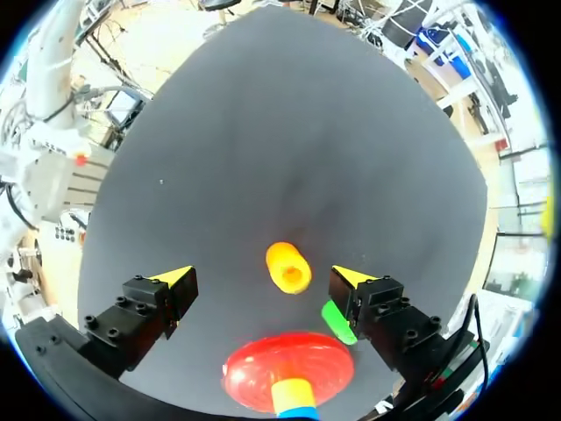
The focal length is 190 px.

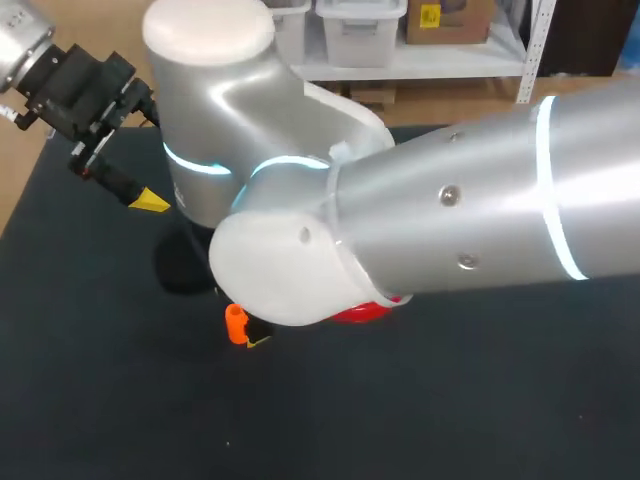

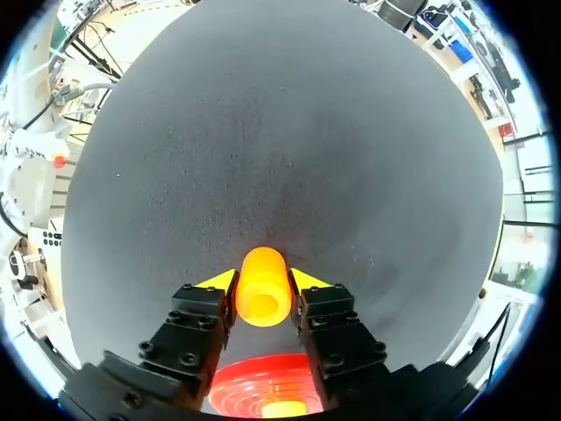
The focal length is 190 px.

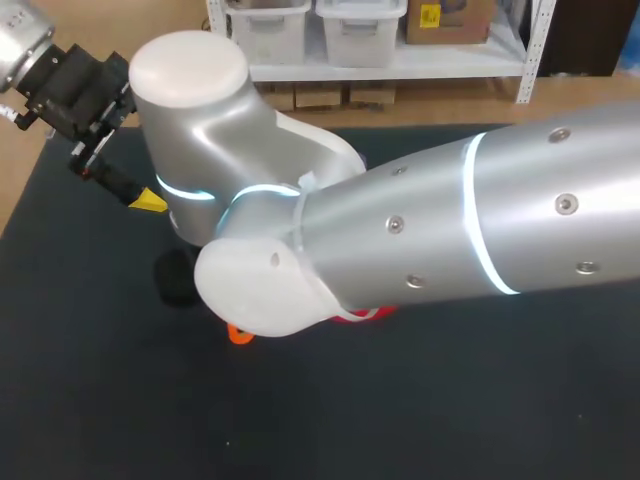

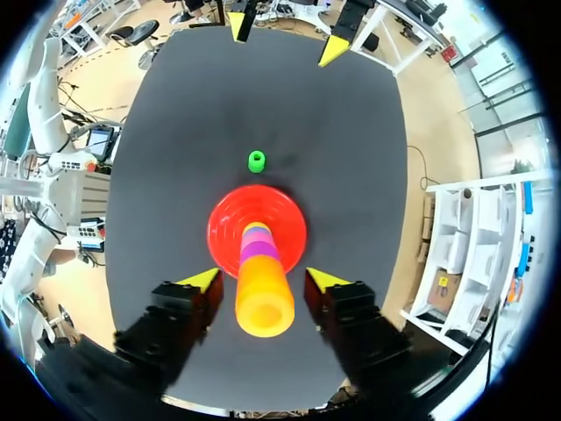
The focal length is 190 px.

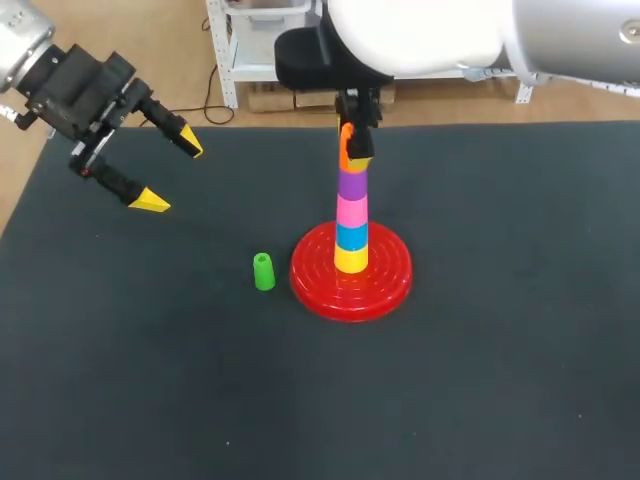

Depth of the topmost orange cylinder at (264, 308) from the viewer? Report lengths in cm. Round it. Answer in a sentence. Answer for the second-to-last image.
The topmost orange cylinder at (264, 308) lies at roughly 8 cm from the camera.
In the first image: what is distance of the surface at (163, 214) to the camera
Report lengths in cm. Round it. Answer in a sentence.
From the lens, the surface at (163, 214) is about 17 cm away.
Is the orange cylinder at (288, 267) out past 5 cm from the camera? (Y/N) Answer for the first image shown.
Y
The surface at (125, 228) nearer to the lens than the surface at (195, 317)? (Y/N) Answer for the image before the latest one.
N
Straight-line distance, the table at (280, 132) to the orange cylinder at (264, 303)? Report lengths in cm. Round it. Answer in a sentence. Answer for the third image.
From the table at (280, 132) to the orange cylinder at (264, 303) it is 11 cm.
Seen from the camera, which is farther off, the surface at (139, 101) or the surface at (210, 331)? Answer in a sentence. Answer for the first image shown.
Checking the surface at (139, 101) against the surface at (210, 331), the farther from the camera turns out to be the surface at (139, 101).
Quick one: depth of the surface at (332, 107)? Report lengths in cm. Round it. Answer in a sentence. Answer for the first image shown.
The camera sees the surface at (332, 107) at a depth of 19 cm.
